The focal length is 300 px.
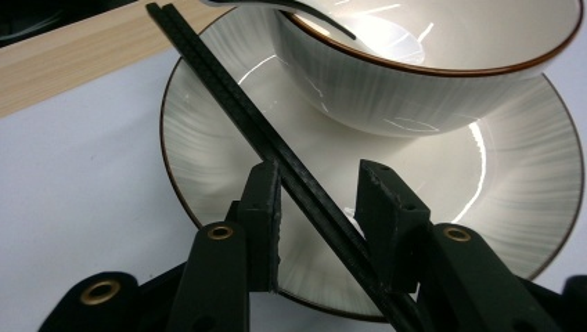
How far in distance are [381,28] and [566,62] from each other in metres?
0.144

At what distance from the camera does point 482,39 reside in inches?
5.22

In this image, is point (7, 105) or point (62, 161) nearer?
point (62, 161)

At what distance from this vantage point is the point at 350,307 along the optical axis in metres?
0.084

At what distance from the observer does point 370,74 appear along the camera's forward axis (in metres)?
0.089

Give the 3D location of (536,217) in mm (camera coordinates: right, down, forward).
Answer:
(95, 20, 117)

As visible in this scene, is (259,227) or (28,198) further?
(28,198)

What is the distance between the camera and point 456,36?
142mm

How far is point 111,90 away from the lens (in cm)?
17.3

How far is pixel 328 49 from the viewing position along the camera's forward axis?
0.089 meters

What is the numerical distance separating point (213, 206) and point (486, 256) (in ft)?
0.311

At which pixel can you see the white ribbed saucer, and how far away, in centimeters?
[208, 159], 13.7 centimeters

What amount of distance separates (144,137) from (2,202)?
6.9 cm

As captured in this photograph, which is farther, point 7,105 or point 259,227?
point 7,105

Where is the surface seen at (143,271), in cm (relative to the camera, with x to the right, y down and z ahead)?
(-6.4, 4.5, 12.7)

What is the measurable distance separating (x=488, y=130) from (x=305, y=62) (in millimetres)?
108

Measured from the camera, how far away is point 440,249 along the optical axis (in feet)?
0.200

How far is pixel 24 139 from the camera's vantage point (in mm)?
156
